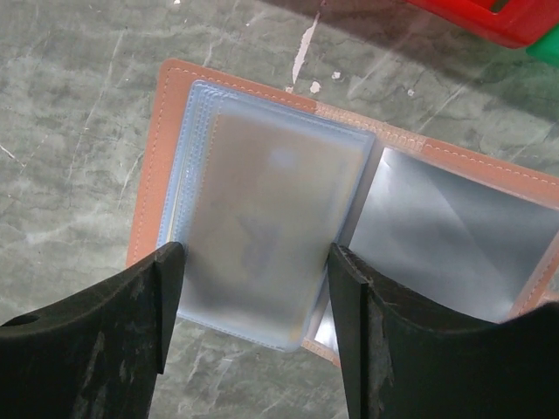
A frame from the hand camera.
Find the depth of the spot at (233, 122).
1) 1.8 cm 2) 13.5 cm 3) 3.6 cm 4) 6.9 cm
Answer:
2
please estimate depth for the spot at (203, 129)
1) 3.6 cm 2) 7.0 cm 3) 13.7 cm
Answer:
3
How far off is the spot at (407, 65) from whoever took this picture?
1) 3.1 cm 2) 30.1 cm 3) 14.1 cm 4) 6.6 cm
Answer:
3
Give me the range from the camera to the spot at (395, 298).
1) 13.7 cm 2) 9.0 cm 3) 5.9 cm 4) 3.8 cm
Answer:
2
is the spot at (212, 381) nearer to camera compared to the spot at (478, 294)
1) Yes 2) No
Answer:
2
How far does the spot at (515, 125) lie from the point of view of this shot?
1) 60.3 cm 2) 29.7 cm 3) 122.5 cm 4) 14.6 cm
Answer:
4
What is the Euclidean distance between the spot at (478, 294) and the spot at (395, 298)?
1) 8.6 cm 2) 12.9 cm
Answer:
1
